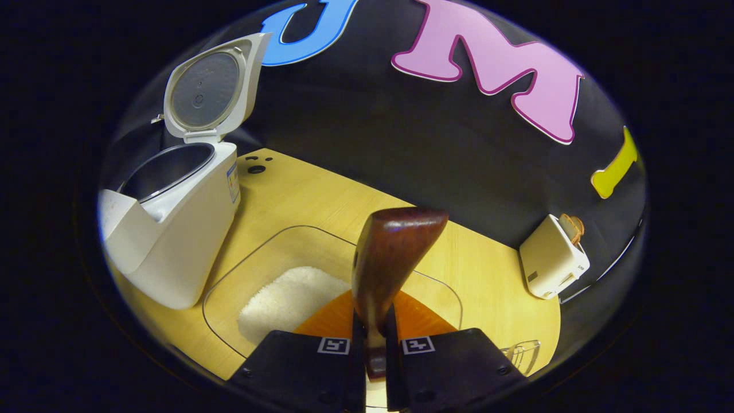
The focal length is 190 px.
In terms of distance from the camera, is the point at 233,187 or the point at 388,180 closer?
the point at 233,187

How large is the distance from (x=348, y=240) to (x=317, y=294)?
15.0 cm

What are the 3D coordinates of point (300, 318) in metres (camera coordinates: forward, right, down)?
(0.161, -0.075, 0.133)

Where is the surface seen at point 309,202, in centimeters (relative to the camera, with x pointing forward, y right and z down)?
(40.1, -13.2, -2.5)

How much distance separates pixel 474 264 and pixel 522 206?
0.673ft

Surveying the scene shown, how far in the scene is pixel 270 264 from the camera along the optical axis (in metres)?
0.250

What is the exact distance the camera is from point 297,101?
0.335 m

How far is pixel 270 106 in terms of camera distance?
366mm

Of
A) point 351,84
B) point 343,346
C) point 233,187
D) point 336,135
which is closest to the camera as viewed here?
point 343,346

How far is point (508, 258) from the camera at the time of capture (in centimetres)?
37.6

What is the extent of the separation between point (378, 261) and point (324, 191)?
0.397m

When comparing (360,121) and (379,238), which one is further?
(360,121)

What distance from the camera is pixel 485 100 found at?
0.211m

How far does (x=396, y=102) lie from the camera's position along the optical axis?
0.284 m

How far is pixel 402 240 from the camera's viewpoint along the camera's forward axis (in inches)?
2.66

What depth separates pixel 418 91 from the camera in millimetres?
250

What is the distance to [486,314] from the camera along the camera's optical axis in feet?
0.771

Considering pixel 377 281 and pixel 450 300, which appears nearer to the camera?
pixel 377 281

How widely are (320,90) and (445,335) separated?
45.1cm

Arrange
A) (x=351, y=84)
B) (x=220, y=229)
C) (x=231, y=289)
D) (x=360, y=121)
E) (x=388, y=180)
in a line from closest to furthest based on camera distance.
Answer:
(x=231, y=289), (x=220, y=229), (x=351, y=84), (x=360, y=121), (x=388, y=180)

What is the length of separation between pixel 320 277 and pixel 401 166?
0.311m

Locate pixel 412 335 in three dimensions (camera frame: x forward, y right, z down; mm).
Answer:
(72, 22, 72)

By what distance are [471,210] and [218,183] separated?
20.16 inches
